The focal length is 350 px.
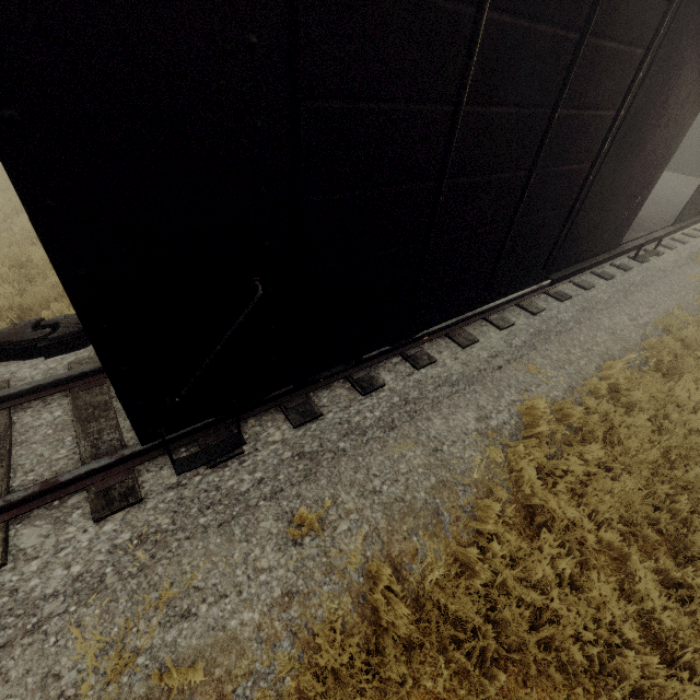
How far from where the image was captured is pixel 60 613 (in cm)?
284

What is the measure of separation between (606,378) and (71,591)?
7367mm

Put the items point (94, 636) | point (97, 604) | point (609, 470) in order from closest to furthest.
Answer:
point (94, 636), point (97, 604), point (609, 470)

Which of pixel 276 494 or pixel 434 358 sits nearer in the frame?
pixel 276 494

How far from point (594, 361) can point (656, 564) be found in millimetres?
3240

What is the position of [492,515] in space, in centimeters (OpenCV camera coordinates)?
(161, 187, 395)

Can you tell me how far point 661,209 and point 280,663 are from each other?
12.0 metres

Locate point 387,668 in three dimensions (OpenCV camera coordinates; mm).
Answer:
(327, 2760, 3029)

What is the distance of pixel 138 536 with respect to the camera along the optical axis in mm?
3232

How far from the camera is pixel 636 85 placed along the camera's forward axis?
3.77 meters

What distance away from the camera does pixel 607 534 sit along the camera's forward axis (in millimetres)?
3660

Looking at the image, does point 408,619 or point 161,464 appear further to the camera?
point 161,464

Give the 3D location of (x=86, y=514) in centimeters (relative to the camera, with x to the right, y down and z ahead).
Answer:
(-249, 156, 331)

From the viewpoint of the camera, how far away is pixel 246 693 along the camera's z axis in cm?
276

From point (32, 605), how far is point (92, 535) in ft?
1.84

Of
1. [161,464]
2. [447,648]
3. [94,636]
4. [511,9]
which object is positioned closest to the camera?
[511,9]

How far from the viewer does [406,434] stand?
4527 mm

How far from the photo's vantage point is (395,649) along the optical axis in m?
3.07

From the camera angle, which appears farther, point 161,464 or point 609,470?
point 609,470

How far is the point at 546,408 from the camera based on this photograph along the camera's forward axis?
17.0 feet

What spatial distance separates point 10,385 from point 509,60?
20.6 feet

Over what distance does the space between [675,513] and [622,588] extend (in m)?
1.34

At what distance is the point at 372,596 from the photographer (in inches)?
127
